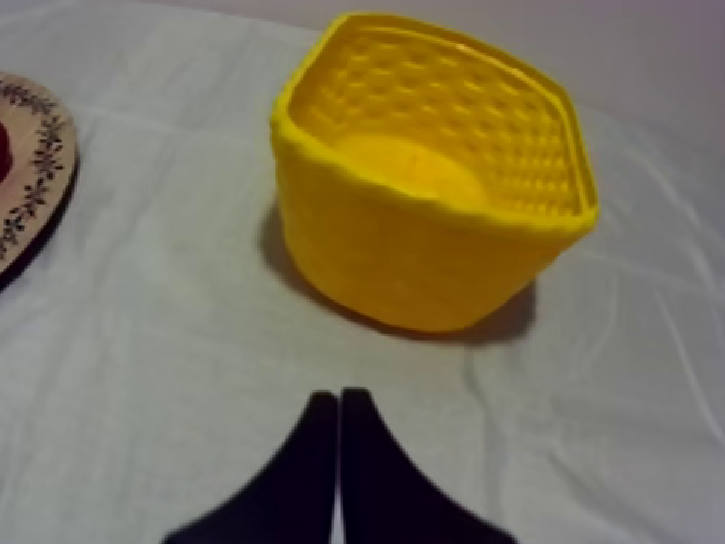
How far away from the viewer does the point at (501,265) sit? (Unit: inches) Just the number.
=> 11.2
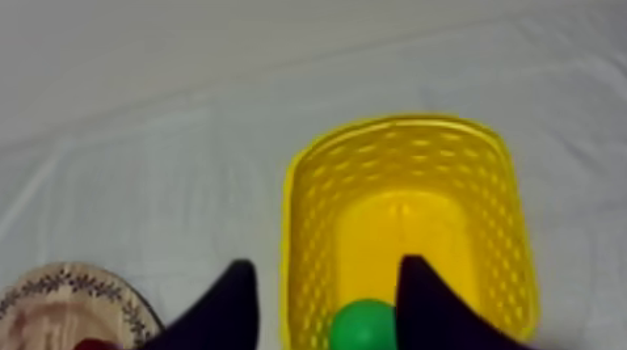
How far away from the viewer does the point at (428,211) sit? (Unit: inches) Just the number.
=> 19.0
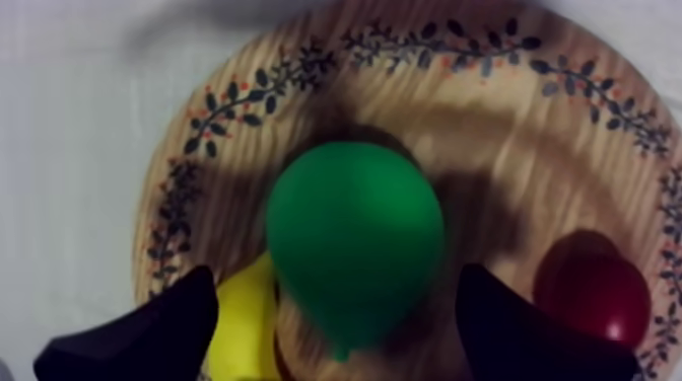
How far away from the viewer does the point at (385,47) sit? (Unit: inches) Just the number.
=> 5.8
